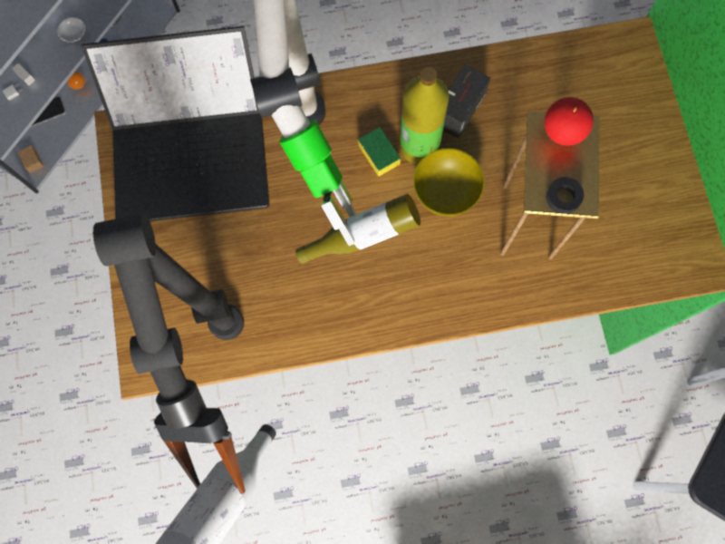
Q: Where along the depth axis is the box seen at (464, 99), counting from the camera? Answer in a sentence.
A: I'd estimate 160 centimeters.
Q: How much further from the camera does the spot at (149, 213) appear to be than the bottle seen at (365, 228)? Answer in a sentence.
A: The gap is 32 centimeters.
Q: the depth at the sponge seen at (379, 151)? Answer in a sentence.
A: The sponge seen at (379, 151) sits about 162 centimeters away.
